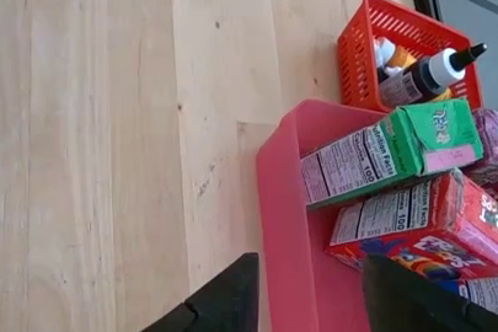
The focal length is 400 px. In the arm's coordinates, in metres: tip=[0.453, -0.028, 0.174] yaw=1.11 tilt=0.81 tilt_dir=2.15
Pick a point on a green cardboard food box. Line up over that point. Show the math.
Green cardboard food box: at (421, 143)
Spot straight below the gripper: (158, 302)
Error right in the picture ≈ 0.114 m
Error up in the picture ≈ 0.088 m
Picture right, in the arm's axes = (cos(yaw), sin(yaw)) = (cos(1.11), sin(1.11)) = (0.445, 0.896)
Picture up, in the arm's axes = (-sin(yaw), cos(yaw)) = (-0.896, 0.445)
Move = error right × picture right + error up × picture up = 0.114 × (0.445, 0.896) + 0.088 × (-0.896, 0.445) = (-0.028, 0.141) m
Target = tip + move = (0.453, -0.028) + (-0.028, 0.141) = (0.425, 0.113) m
Distance to move = √((-0.028)² + 0.141²) = 0.144 m
Lined up before the move (within 0.02 m)? 0.144 ≥ 0.02, so no
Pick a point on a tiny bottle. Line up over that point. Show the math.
Tiny bottle: at (421, 83)
Spot straight below the gripper: (158, 302)
Error right in the picture ≈ 0.177 m
Error up in the picture ≈ 0.176 m
Picture right, in the arm's axes = (cos(yaw), sin(yaw)) = (cos(1.11), sin(1.11)) = (0.445, 0.896)
Picture up, in the arm's axes = (-sin(yaw), cos(yaw)) = (-0.896, 0.445)
Move = error right × picture right + error up × picture up = 0.177 × (0.445, 0.896) + 0.176 × (-0.896, 0.445) = (-0.079, 0.237) m
Target = tip + move = (0.453, -0.028) + (-0.079, 0.237) = (0.374, 0.209) m
Distance to move = √((-0.079)² + 0.237²) = 0.250 m
Lined up before the move (within 0.02 m)? 0.250 ≥ 0.02, so no
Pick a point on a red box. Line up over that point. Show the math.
Red box: at (434, 223)
Spot straight below the gripper: (158, 302)
Error right in the picture ≈ 0.132 m
Error up in the picture ≈ 0.044 m
Picture right, in the arm's axes = (cos(yaw), sin(yaw)) = (cos(1.11), sin(1.11)) = (0.445, 0.896)
Picture up, in the arm's axes = (-sin(yaw), cos(yaw)) = (-0.896, 0.445)
Move = error right × picture right + error up × picture up = 0.132 × (0.445, 0.896) + 0.044 × (-0.896, 0.445) = (0.019, 0.138) m
Target = tip + move = (0.453, -0.028) + (0.019, 0.138) = (0.472, 0.110) m
Distance to move = √(0.019² + 0.138²) = 0.139 m
Lined up before the move (within 0.02 m)? 0.139 ≥ 0.02, so no
